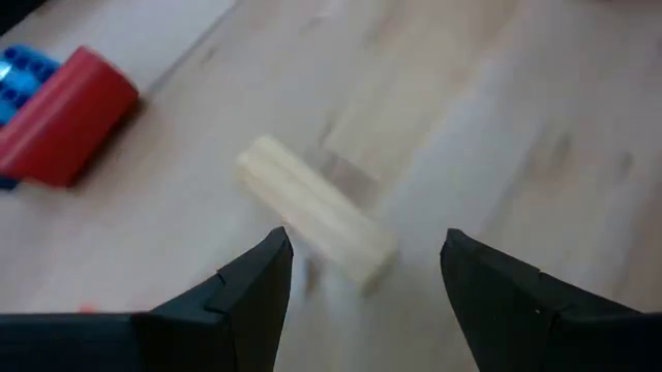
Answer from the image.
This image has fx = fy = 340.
**If you stuck a marker halfway between the red block near (65, 116) and the tan bar-shaped block near (314, 212), which side of the marker would the red block near (65, 116) be on, left or right?**
left

**Would the claim 'the red block near (65, 116) sits to the left of the tan bar-shaped block near (314, 212) from the camera's view' be a mistake?**
no

